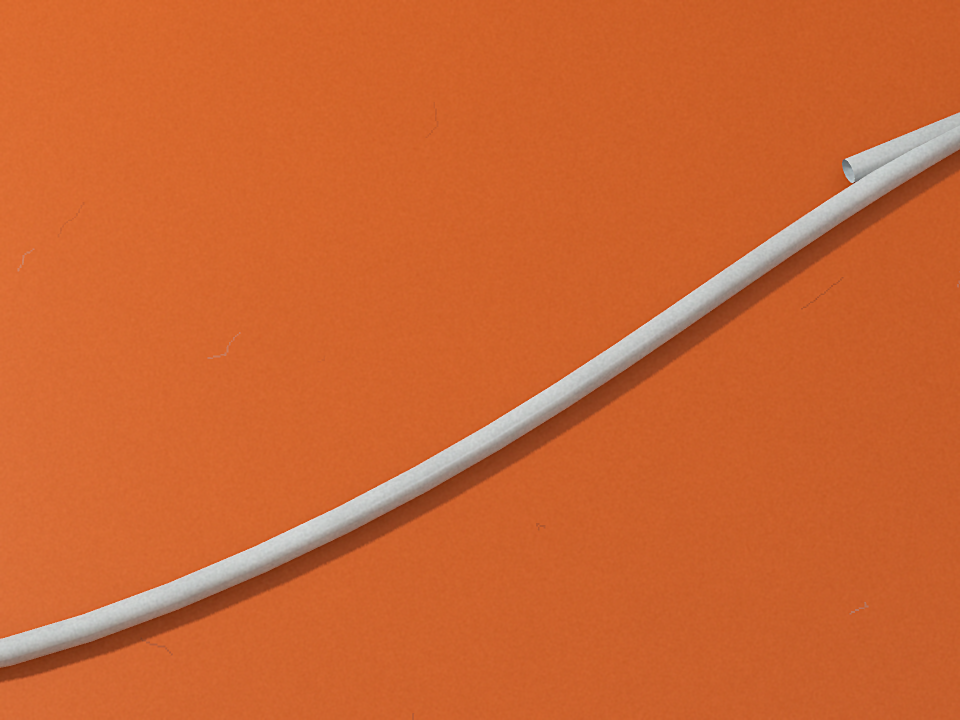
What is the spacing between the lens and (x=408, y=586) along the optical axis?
1.722 feet

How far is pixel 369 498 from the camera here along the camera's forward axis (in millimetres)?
527

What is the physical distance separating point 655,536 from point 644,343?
0.153 ft

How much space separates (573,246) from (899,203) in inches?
3.21

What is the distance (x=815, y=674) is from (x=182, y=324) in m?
0.170

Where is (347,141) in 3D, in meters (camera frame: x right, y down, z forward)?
(-0.033, -0.054, 0.571)

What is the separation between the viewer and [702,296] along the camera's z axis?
54.8 cm

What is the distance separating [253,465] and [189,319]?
41 millimetres

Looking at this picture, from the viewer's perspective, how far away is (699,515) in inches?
20.98

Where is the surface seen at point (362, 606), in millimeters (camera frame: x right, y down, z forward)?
(-27, 56, 523)

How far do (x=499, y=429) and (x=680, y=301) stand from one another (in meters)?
0.055

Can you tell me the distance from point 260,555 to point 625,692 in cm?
8.8

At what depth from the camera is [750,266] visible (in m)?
0.552

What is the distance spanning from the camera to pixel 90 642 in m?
0.518

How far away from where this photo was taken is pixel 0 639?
0.513 m

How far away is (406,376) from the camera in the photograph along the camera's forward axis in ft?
1.790

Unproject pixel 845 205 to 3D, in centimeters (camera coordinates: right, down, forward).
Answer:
(8.9, -3.8, 55.9)

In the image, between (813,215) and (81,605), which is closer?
(81,605)

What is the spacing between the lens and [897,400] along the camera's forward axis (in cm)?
54.5

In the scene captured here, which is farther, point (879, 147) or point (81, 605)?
point (879, 147)
